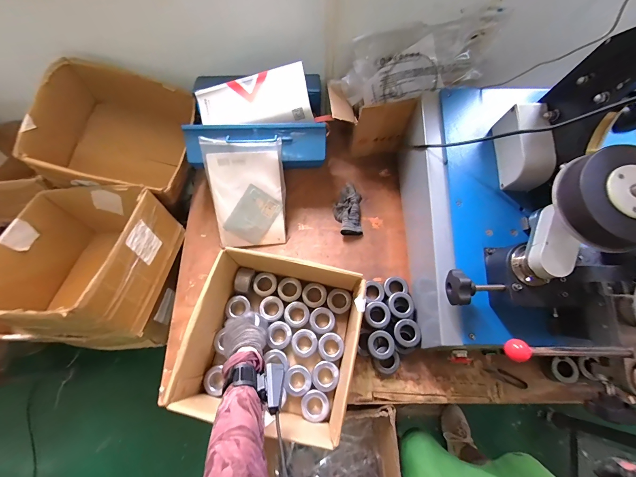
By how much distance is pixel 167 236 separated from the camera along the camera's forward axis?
736 mm

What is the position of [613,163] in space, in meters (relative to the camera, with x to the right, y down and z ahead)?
(0.380, -0.096, 0.365)

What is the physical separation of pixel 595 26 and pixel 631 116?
0.946 ft

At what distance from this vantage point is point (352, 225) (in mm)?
787

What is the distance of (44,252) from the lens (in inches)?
28.54

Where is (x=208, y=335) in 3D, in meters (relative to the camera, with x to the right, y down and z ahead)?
(-0.242, 0.213, 0.626)

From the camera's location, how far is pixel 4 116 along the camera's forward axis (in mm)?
947

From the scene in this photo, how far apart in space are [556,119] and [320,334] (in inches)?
25.23

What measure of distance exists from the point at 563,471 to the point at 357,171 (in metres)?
1.411

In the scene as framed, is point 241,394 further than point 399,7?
No

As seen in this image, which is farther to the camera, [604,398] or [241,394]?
[604,398]

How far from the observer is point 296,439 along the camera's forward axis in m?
0.483

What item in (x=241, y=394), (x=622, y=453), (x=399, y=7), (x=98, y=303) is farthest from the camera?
(x=622, y=453)

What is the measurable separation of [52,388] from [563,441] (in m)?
2.160

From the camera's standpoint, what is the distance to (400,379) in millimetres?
675

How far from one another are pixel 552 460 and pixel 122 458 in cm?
188.5

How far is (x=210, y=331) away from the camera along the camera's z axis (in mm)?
635

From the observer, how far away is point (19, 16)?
0.660 m

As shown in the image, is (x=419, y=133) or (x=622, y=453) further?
(x=622, y=453)

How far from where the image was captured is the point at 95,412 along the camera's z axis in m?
1.340

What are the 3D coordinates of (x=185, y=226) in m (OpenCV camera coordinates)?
(-0.379, -0.035, 0.812)

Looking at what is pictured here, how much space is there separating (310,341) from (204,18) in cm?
80.4

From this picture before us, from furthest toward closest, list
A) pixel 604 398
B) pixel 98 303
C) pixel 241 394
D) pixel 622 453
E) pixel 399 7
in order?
pixel 622 453
pixel 399 7
pixel 98 303
pixel 604 398
pixel 241 394
